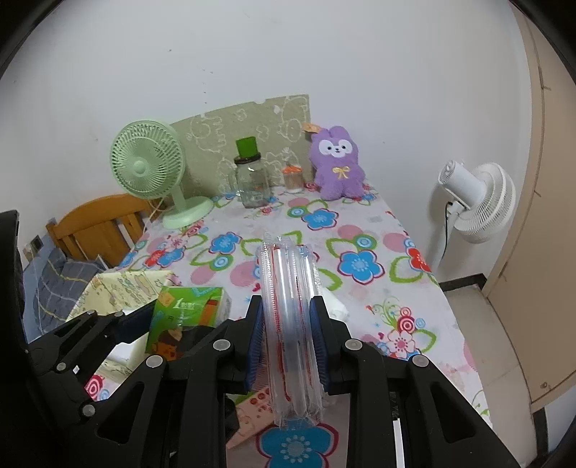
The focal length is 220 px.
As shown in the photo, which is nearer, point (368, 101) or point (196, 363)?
point (196, 363)

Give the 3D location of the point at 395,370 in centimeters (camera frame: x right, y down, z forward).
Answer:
(4.0, 4.6, 6.5)

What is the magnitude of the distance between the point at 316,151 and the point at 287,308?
0.540 metres

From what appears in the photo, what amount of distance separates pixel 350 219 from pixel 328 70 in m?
0.440

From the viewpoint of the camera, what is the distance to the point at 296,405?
9.5 centimetres

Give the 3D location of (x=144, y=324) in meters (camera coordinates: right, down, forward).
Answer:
(-0.099, 0.054, 0.126)

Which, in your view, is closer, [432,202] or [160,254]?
[160,254]

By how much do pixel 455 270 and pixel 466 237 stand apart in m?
0.546

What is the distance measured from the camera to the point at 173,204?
0.722 metres

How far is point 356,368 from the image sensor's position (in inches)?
2.61

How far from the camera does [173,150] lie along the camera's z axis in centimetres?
43.3

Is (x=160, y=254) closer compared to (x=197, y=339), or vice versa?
(x=197, y=339)

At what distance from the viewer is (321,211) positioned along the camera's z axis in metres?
0.522

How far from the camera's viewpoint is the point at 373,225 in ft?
1.479

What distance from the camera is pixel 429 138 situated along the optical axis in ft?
1.863

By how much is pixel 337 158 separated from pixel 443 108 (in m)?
0.461

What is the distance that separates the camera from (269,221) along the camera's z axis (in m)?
0.520
